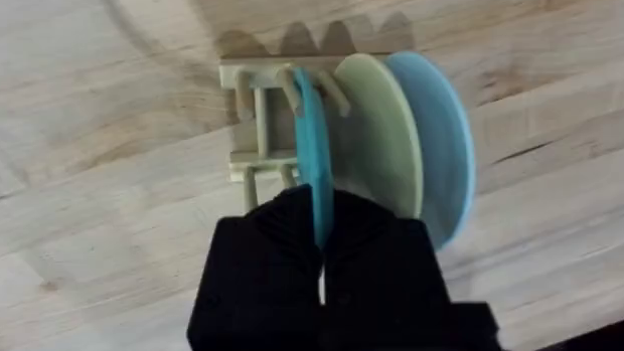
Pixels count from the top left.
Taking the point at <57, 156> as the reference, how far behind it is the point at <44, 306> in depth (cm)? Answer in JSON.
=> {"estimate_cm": 6.2}
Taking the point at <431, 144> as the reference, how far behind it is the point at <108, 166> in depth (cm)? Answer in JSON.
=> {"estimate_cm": 7.2}
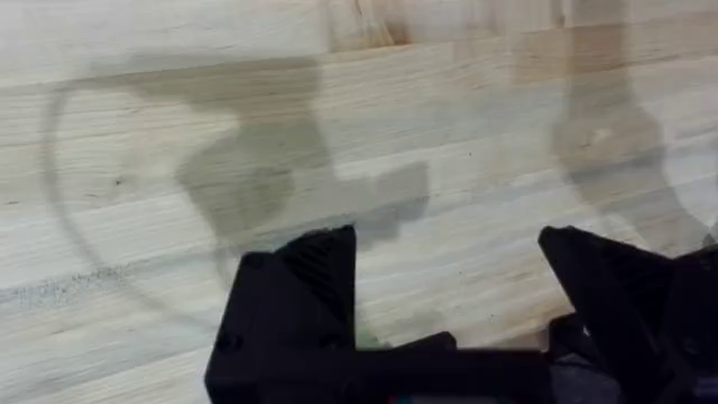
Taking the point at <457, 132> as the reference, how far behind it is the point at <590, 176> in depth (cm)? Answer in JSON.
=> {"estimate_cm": 6.3}
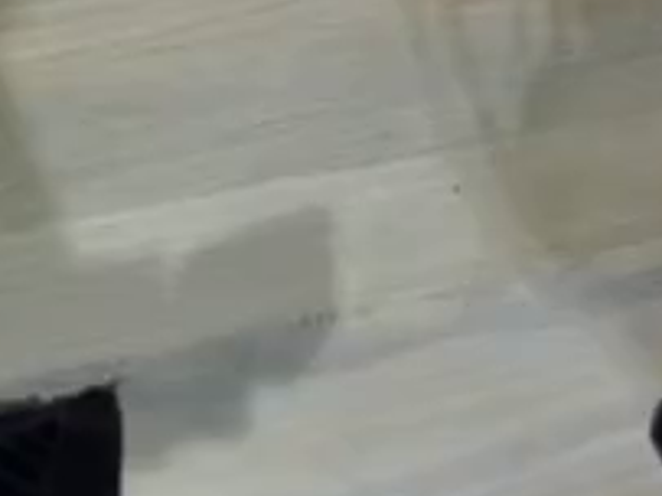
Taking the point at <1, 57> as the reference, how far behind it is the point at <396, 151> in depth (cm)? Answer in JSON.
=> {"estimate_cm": 6.6}
